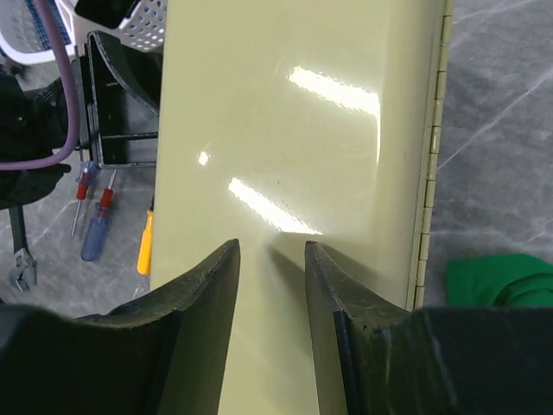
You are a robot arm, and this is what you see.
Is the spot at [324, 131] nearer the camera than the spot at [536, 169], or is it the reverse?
spot at [324, 131]
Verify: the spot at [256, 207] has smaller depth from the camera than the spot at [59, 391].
no
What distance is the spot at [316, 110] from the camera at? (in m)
0.154
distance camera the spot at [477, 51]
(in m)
0.300
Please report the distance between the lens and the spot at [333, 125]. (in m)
0.151
